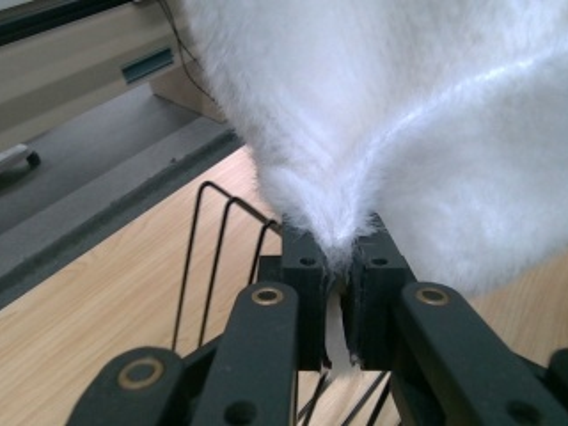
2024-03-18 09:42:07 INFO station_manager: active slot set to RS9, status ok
The white fleece @ (444, 134) is how far from the camera? (in cm) Format: JSON
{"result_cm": 11.6}
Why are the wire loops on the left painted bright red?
The wire loops on the left are actually black, not red.
Give me the range from the camera to the surface at (29, 206). (in cm) Format: JSON
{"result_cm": 147.2}
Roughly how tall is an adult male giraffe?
An adult male giraffe stands roughly 5 to 5.5 metres tall.
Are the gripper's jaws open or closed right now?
Closed, pinching something
how far away is the surface at (354, 398) from the camera in this shot
(in cm) Format: JSON
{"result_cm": 31.3}
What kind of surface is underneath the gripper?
A light wood-grain surface
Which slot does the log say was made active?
RS9
